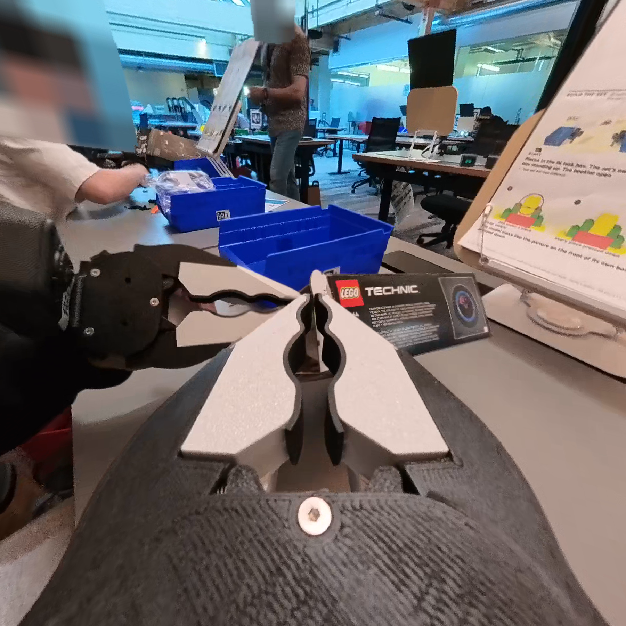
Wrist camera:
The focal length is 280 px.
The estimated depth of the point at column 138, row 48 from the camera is 202.0 in.
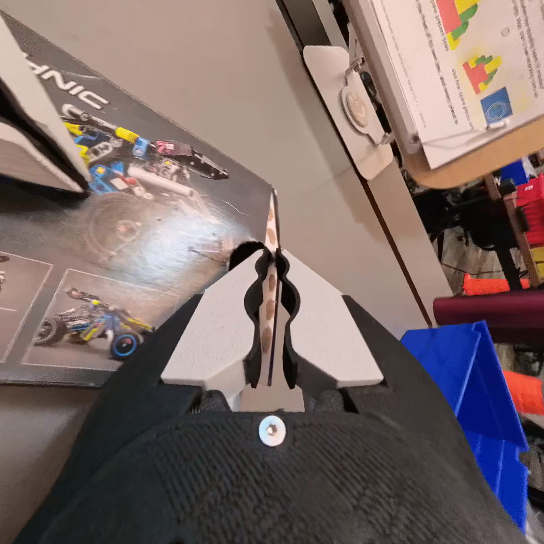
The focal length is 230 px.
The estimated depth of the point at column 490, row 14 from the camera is 9.2 in.
